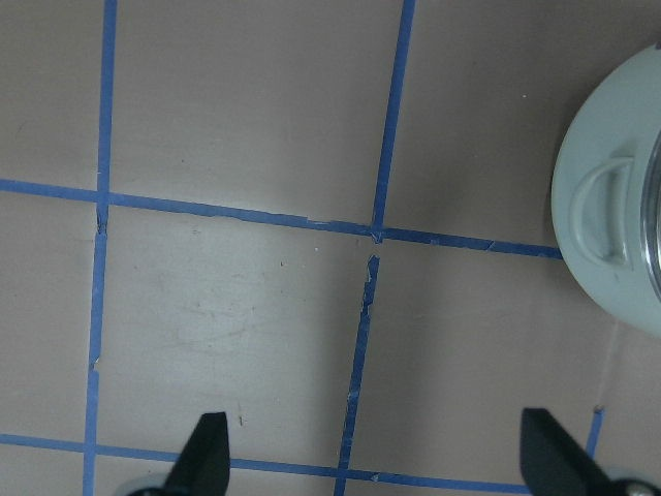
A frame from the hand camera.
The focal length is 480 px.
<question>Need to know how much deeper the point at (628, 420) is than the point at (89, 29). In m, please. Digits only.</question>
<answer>0.077</answer>
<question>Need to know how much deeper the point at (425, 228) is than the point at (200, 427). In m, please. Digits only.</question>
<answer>0.289</answer>
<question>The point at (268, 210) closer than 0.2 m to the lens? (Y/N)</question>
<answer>N</answer>
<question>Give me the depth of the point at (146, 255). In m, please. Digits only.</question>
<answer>0.421</answer>
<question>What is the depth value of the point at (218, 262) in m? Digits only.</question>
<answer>0.424</answer>
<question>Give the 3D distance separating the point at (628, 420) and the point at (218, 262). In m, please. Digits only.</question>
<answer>0.420</answer>
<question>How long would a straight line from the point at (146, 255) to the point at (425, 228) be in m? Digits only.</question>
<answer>0.247</answer>
